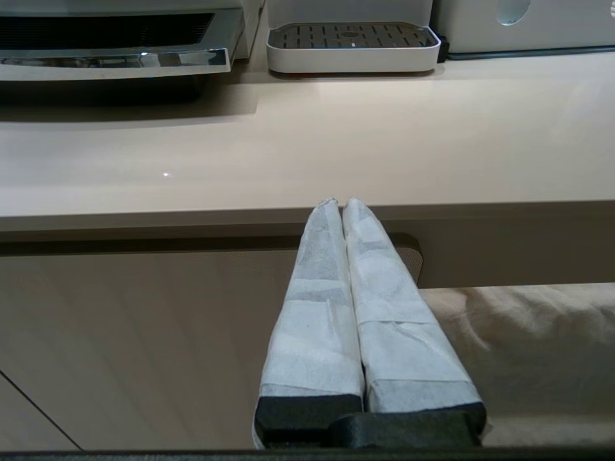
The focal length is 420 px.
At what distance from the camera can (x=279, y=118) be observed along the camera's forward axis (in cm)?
39.1

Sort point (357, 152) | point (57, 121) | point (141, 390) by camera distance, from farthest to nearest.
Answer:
point (141, 390), point (57, 121), point (357, 152)

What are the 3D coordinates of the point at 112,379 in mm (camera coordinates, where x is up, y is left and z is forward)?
(-159, 207, 436)

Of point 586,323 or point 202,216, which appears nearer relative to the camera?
point 202,216

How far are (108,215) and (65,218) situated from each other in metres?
0.032

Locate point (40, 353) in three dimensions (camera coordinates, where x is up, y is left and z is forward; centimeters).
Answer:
(-12.0, 26.1, 39.9)

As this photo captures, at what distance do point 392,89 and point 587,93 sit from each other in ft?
0.663

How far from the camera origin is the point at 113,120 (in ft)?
1.282

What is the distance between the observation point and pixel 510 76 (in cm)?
46.0

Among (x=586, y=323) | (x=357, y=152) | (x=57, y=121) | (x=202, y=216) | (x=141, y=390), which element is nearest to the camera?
(x=202, y=216)

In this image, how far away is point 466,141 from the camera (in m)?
0.359

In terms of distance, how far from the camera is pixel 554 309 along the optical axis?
0.622m

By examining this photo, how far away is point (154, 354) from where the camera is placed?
0.403 meters

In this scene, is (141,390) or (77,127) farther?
(141,390)

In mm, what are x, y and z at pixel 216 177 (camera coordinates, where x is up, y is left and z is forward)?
(41, 70, 319)

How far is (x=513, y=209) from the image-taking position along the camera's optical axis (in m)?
0.298

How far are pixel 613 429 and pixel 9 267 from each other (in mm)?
849

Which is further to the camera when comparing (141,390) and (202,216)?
(141,390)

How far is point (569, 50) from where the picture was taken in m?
0.510

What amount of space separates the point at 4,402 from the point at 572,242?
0.603 meters

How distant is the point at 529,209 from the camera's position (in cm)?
29.9

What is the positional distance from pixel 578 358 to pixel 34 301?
732mm

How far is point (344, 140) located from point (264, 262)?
12.8 centimetres
